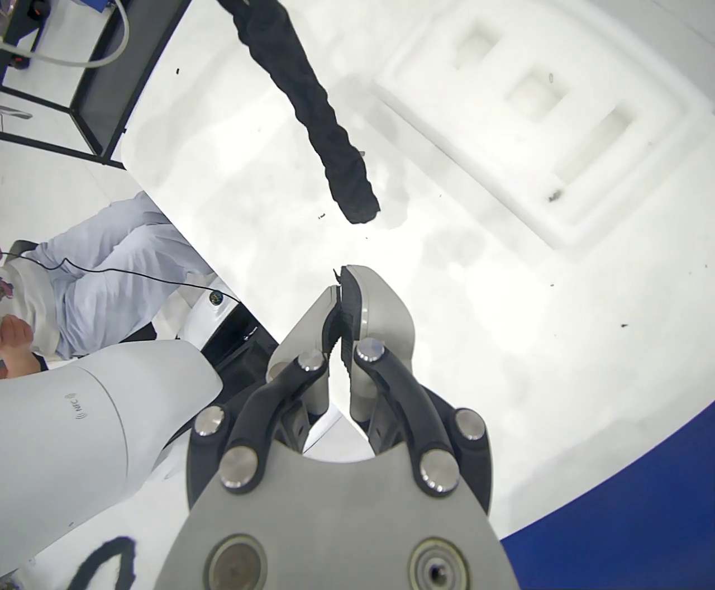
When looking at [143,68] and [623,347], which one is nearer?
[623,347]

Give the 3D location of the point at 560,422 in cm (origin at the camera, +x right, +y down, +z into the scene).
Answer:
(27.5, 17.8, 32.9)

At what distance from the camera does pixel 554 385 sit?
1.078 ft

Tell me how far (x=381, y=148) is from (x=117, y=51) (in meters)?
1.047

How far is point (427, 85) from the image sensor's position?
0.310m

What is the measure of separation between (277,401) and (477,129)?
1.159 ft

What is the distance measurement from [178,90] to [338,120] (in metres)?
0.339

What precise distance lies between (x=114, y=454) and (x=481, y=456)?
0.455 m

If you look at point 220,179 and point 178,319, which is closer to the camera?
point 220,179

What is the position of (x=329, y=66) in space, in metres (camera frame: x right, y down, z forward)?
(-0.030, -0.325, 0.379)

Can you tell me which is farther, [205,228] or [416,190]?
[205,228]

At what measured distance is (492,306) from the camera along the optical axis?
34.5cm

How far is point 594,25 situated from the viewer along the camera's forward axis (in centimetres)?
24.3

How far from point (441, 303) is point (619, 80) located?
316 millimetres

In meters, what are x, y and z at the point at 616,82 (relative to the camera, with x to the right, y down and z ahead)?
(0.285, -0.218, 0.248)

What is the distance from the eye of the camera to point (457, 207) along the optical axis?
347mm

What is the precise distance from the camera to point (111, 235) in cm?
70.3

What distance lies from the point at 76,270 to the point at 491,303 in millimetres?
1036

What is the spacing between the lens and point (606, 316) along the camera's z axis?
0.303m

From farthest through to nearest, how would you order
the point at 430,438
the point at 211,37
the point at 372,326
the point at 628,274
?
1. the point at 211,37
2. the point at 628,274
3. the point at 372,326
4. the point at 430,438

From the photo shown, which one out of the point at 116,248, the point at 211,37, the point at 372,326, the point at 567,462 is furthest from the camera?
the point at 116,248

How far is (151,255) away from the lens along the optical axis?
0.687 meters

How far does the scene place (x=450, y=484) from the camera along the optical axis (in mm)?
54
